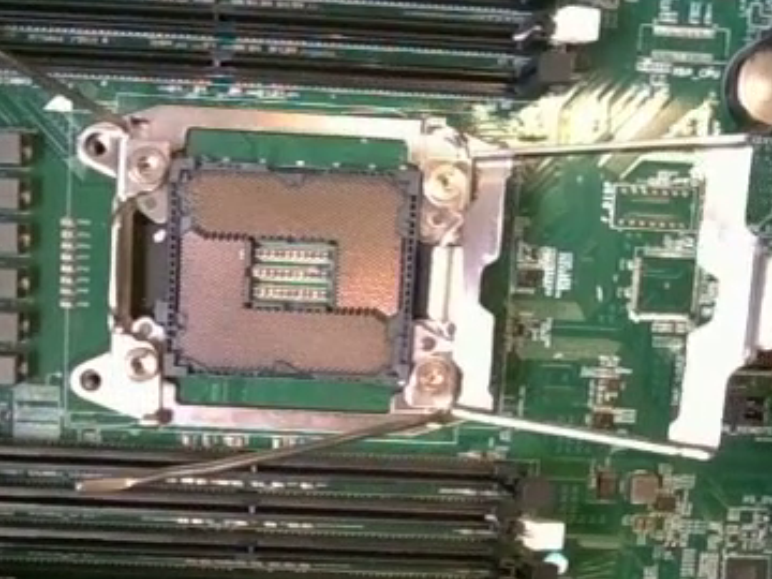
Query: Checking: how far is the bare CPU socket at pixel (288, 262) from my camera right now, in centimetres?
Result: ~20.4 centimetres
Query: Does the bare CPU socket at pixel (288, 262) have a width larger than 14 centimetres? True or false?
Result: False
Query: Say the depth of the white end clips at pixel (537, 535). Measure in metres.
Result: ~0.196 metres
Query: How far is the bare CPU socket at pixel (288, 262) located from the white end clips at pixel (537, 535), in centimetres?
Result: ~8.7 centimetres
